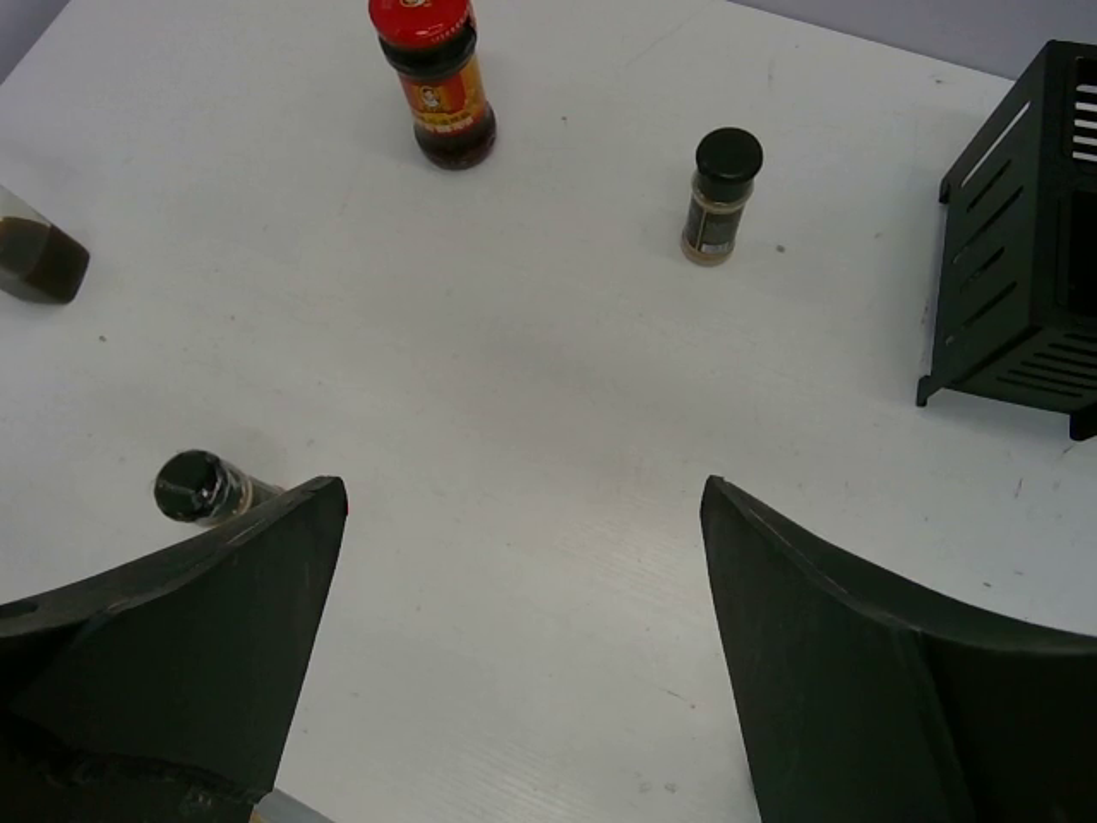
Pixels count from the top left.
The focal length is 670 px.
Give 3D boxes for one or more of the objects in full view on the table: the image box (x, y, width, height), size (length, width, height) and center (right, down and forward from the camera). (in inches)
1. spice jar: [680, 129, 83, 137]; [1.5, 1.5, 4.1]; [4.5, -5.5, 18.1] in

